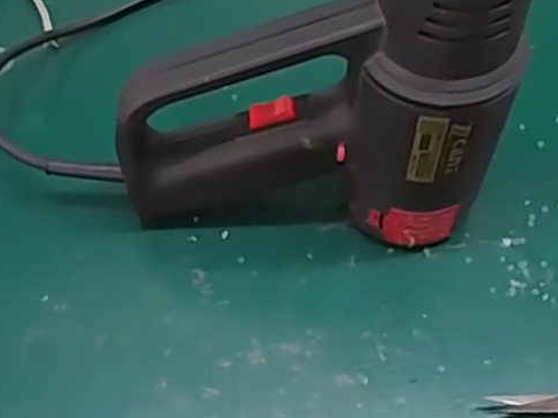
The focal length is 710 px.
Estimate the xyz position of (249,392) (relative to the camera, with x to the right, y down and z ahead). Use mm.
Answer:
(-14, 88, 331)

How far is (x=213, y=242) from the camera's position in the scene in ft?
1.249

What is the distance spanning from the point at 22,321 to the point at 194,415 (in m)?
0.104

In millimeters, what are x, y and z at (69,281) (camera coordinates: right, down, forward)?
(-111, 39, 368)

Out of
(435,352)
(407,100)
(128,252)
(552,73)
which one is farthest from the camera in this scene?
(552,73)

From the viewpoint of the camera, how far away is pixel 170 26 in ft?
1.564

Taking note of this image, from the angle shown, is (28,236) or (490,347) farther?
(28,236)

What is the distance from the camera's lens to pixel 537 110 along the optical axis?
0.428 meters

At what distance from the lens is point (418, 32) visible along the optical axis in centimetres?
27.8

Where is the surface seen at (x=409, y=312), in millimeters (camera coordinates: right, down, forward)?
(65, 53, 355)

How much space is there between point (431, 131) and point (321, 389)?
0.420 feet

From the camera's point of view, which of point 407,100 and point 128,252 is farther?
point 128,252

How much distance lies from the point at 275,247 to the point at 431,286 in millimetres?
83

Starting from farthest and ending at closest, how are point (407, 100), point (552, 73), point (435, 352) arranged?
1. point (552, 73)
2. point (435, 352)
3. point (407, 100)

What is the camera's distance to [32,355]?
341 mm

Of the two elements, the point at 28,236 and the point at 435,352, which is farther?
the point at 28,236

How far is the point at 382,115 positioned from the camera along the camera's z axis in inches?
12.41

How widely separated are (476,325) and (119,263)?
18.6 cm

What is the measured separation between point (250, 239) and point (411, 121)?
0.115 metres

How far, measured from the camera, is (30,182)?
406 mm

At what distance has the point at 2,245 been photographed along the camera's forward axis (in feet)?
1.254

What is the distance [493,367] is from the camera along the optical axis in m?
0.337

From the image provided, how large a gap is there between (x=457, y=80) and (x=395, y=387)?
14.1cm
